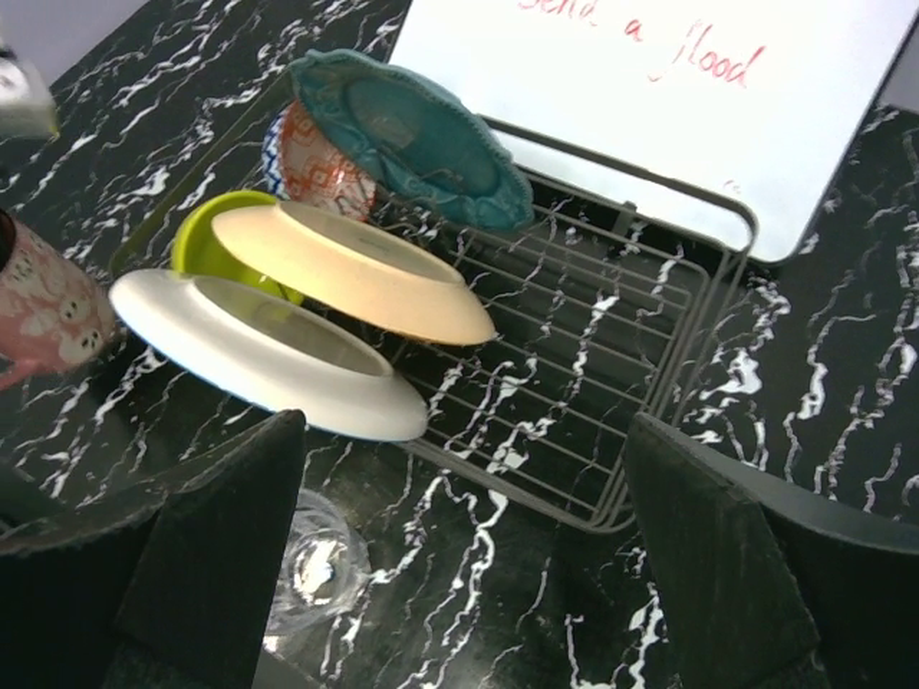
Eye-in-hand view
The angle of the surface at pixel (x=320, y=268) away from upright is 71°.
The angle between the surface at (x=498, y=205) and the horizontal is 89°.
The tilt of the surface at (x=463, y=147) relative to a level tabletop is 73°.
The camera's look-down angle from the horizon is 63°.
